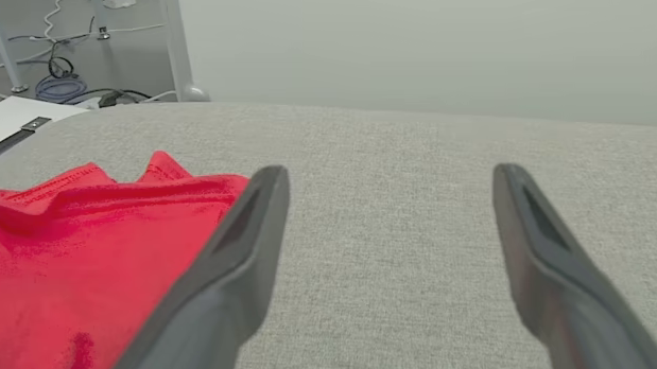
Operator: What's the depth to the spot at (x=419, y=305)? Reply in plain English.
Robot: That's 277 millimeters.
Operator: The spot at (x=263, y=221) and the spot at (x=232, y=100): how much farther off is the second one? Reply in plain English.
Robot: My estimate is 677 millimeters.
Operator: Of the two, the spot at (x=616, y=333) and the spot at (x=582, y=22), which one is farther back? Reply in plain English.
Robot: The spot at (x=582, y=22) is further.
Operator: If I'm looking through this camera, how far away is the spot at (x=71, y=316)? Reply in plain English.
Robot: Maybe 216 millimeters.
